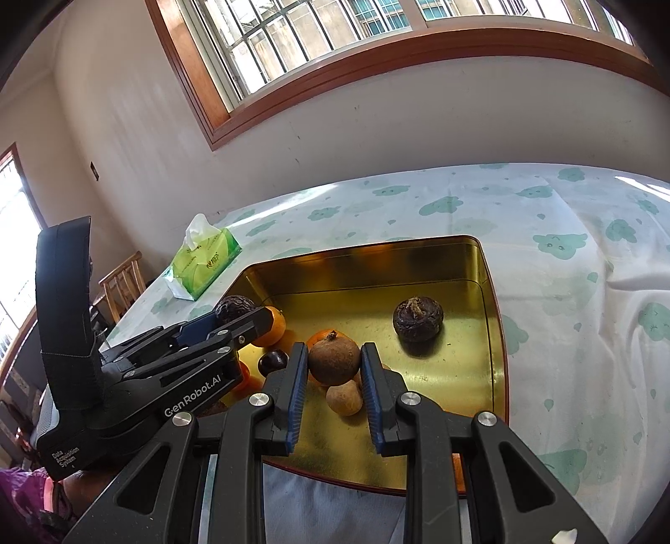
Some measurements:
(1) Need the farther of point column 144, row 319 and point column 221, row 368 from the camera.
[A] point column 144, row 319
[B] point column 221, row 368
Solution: A
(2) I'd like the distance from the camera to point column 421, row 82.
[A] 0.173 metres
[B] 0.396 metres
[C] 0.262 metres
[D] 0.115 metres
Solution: B
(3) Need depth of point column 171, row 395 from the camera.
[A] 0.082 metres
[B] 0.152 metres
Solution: A
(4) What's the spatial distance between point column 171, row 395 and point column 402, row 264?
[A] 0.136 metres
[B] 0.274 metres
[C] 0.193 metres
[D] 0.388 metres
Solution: C
